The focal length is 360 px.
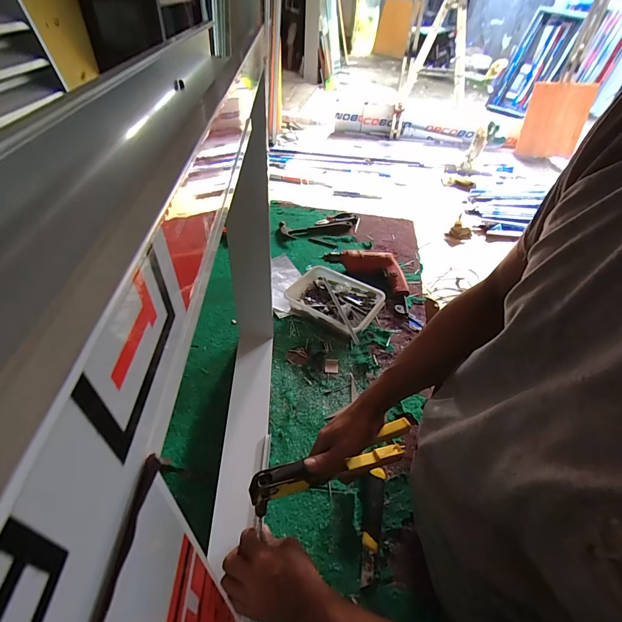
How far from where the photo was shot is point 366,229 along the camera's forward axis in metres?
1.261

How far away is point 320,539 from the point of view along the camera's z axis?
0.555m

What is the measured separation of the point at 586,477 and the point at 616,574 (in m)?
0.042

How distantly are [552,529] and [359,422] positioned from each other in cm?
30.1

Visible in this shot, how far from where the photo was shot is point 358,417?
49.6 cm

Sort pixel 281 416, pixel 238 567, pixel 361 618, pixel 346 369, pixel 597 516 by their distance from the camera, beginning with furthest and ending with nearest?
1. pixel 346 369
2. pixel 281 416
3. pixel 238 567
4. pixel 361 618
5. pixel 597 516

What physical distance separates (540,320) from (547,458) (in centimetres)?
9.0

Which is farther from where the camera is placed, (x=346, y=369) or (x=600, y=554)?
(x=346, y=369)

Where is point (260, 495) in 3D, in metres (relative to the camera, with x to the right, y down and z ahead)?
(-0.070, 0.253, 0.488)

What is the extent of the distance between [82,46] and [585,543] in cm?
168.9

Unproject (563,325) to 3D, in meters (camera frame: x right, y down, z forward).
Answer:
(0.162, 0.009, 0.229)

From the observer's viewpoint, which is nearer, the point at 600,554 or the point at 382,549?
the point at 600,554

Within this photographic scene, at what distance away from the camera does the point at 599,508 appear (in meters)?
0.175

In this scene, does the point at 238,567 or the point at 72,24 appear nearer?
the point at 238,567

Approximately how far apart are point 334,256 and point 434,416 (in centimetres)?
71.1

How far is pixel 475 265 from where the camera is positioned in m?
2.364

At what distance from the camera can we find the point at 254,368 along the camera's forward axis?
769mm

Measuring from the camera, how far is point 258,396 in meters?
0.755

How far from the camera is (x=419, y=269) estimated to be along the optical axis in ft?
3.546

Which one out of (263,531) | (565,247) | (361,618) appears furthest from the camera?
(263,531)

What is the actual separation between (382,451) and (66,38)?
1463 millimetres

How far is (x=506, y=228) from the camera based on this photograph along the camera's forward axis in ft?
8.204

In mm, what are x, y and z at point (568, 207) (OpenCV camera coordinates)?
(185, -74, 256)
